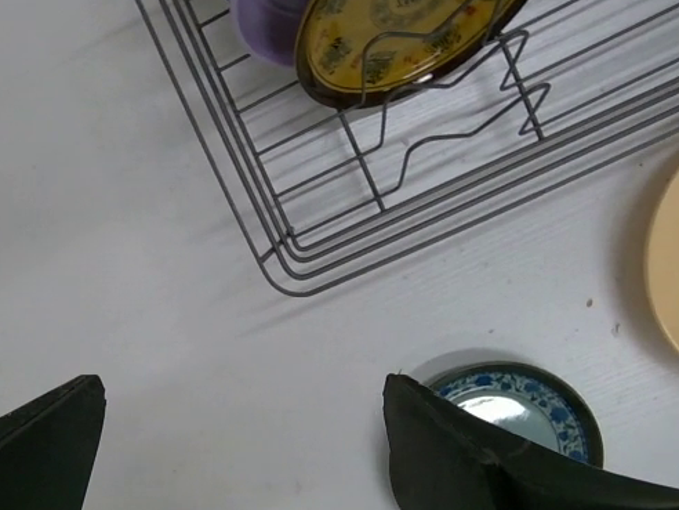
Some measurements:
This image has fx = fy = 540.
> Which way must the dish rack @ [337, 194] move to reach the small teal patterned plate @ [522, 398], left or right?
right
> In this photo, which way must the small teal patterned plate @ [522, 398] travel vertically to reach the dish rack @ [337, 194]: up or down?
up
